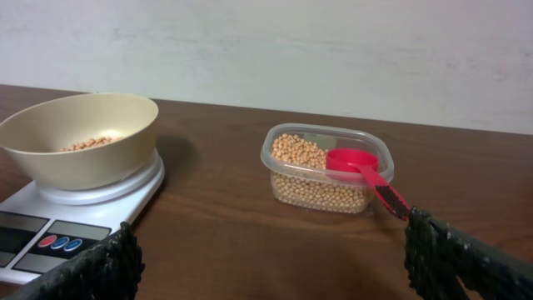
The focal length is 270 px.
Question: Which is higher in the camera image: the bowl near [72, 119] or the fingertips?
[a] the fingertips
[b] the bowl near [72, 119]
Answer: [b] the bowl near [72, 119]

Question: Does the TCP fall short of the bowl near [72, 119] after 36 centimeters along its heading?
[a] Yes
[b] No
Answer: [b] No

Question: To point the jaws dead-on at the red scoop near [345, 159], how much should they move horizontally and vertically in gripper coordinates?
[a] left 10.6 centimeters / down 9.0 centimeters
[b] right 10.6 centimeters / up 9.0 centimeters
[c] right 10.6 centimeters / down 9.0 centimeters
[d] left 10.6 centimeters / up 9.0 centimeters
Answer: [c] right 10.6 centimeters / down 9.0 centimeters

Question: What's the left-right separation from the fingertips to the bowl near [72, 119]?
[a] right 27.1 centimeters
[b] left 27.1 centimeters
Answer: [b] left 27.1 centimeters

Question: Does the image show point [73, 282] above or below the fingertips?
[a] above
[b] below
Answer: [b] below

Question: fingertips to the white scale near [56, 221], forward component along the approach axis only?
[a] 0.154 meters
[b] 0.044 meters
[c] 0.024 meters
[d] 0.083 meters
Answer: [a] 0.154 meters

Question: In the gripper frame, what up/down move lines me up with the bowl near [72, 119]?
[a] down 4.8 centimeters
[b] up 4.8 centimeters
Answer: [a] down 4.8 centimeters

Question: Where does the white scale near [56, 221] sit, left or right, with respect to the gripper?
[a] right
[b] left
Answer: [b] left

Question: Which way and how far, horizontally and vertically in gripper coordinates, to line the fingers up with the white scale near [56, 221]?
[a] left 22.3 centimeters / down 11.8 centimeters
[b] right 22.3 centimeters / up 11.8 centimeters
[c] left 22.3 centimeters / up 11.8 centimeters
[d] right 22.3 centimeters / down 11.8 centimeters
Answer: [a] left 22.3 centimeters / down 11.8 centimeters

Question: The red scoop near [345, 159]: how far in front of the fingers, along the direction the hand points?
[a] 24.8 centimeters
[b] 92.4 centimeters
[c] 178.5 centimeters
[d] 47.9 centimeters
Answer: [a] 24.8 centimeters

